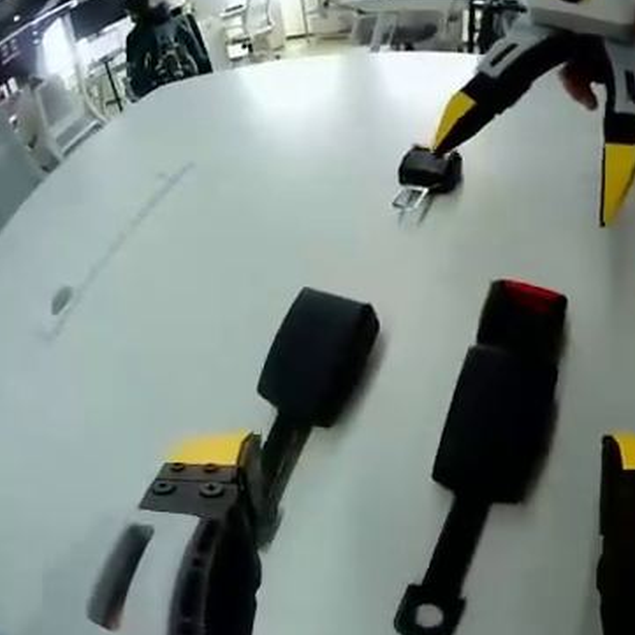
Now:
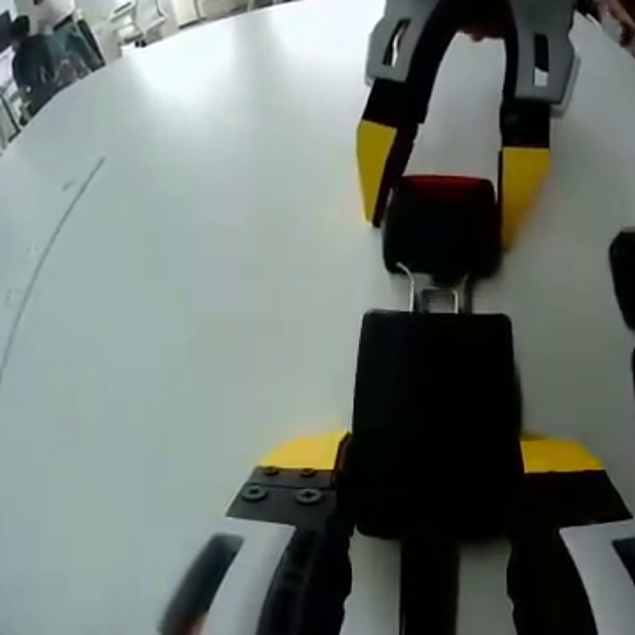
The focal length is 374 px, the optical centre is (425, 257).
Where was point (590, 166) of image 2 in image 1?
[524, 228]
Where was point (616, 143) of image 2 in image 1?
[563, 212]
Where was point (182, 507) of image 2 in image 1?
[178, 375]
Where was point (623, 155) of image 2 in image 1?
[563, 223]
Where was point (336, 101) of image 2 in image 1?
[363, 153]
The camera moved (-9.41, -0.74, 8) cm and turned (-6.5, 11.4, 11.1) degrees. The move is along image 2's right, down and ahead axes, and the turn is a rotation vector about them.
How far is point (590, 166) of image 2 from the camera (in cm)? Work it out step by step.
Same point in image 1: (524, 228)
Lens distortion: too large to triangulate
Depth by eye ≈ 21.9 cm
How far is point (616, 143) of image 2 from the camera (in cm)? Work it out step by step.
Same point in image 1: (563, 212)
Lens distortion: too large to triangulate
Depth by eye ≈ 23.7 cm
